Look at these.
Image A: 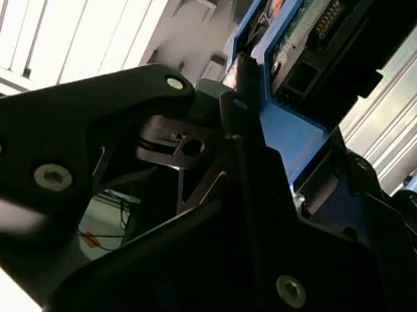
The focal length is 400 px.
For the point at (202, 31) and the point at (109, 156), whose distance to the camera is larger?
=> point at (202, 31)
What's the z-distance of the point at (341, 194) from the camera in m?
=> 0.113
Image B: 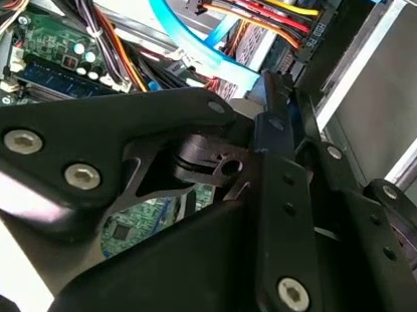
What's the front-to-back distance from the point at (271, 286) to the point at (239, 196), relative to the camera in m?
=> 0.034
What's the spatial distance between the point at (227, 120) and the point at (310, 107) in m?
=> 0.045
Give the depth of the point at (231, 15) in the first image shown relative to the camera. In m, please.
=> 0.426
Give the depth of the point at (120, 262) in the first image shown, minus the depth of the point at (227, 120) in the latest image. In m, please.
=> -0.042
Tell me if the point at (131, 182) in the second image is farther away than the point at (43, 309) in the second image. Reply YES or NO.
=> YES.
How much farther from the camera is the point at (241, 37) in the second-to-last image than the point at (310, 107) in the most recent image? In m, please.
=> 0.083
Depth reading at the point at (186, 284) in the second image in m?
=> 0.069
